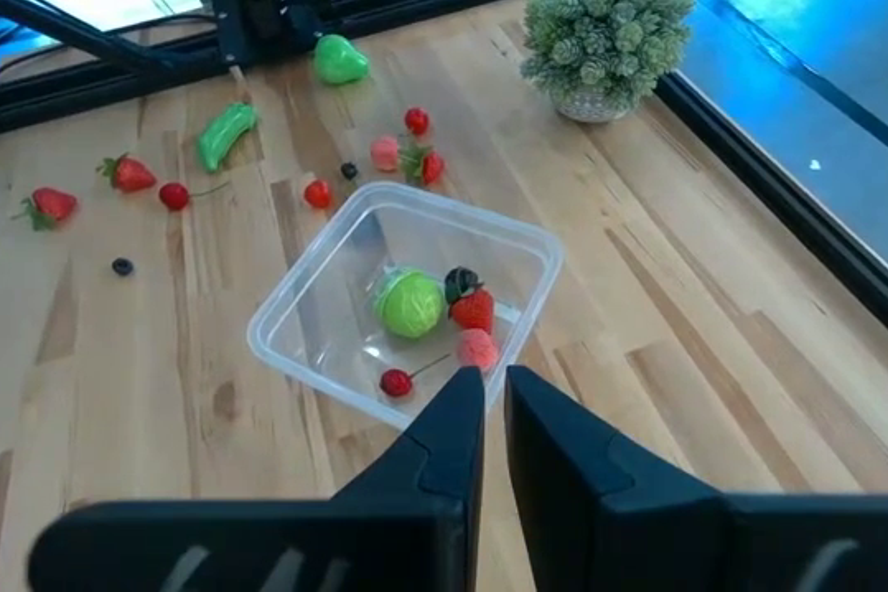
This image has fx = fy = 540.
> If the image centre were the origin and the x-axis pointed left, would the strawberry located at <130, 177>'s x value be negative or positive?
positive
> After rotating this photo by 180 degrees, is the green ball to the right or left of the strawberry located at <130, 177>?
left
